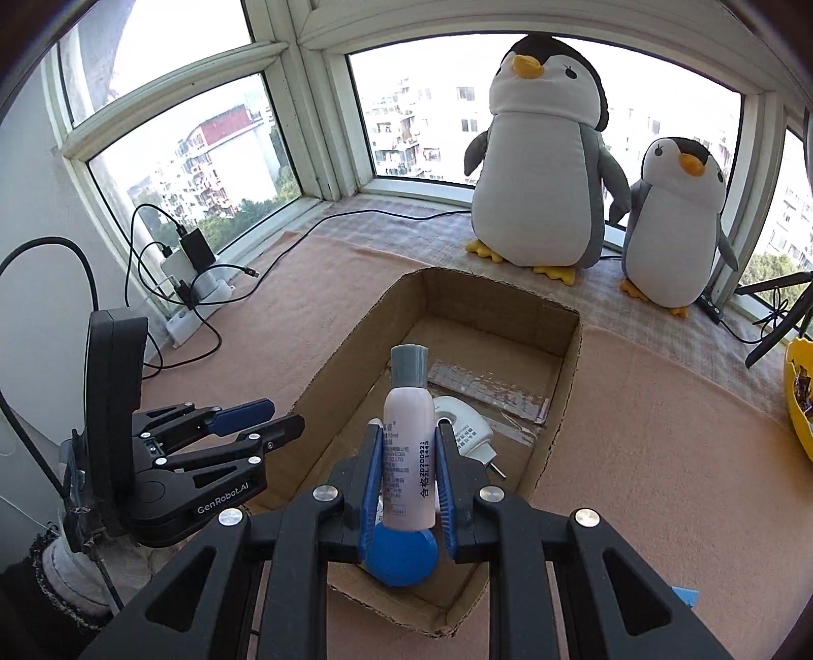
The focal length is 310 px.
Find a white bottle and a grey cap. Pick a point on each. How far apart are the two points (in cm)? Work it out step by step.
White bottle: at (407, 489), depth ~ 10.4 cm
Grey cap: at (407, 356), depth ~ 12.0 cm
Offset in the image plane ~ 4.7 cm
Depth offset = 12.0 - 10.4 = 1.6 cm
Straight-line distance = sqrt(offset in the image plane**2 + depth offset**2) = sqrt(4.7**2 + 1.6**2) = 5.0 cm
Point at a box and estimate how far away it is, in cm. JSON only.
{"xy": [503, 347], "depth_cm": 29.3}
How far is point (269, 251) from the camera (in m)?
0.503
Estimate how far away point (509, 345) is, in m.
0.293
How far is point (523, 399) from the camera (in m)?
0.255
